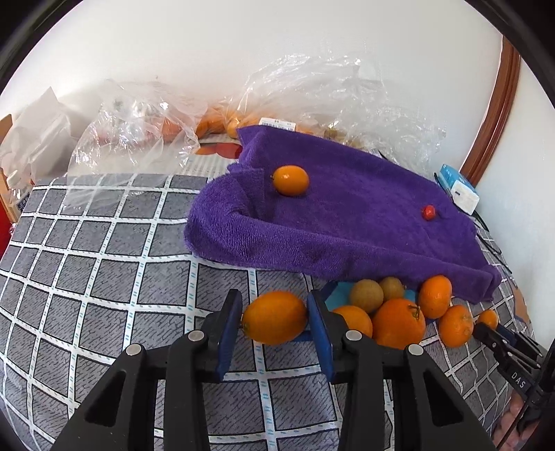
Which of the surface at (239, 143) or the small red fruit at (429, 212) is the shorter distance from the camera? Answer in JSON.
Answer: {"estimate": "small red fruit at (429, 212)"}
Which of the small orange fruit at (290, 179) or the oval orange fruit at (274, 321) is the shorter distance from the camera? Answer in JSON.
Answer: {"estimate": "oval orange fruit"}
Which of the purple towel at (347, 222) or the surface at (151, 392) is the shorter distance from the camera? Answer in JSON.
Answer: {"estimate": "surface at (151, 392)"}
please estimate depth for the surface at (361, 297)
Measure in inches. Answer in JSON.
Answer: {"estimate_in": 5.3}
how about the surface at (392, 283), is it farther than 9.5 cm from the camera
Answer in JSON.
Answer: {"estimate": true}
